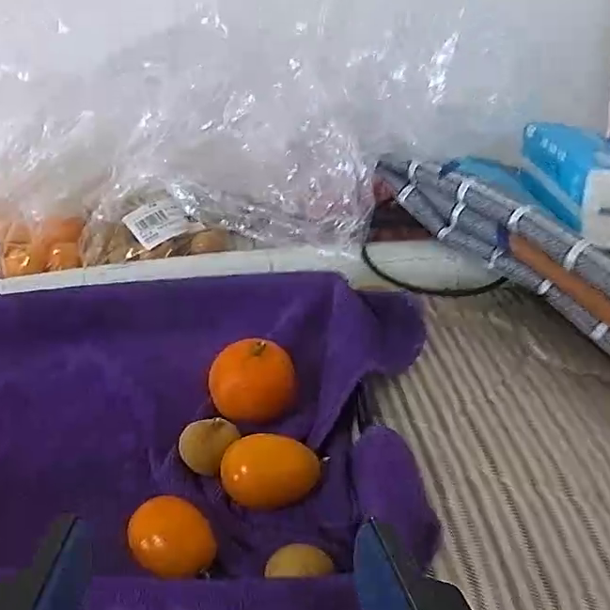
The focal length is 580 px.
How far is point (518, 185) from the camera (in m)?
0.403
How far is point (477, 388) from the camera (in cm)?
29.9
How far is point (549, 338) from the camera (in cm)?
32.5
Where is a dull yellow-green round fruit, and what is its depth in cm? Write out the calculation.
Pixel: (292, 561)
Endpoints: (268, 560), (332, 560)
Size in the image = 332 − 268 = 64 px
Real size ≈ 2.4 cm
Distance = focal length × real size ÷ size in the image = 580 × 2.4 ÷ 64 = 21.8 cm
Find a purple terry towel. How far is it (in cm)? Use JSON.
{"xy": [62, 396], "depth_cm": 32.4}
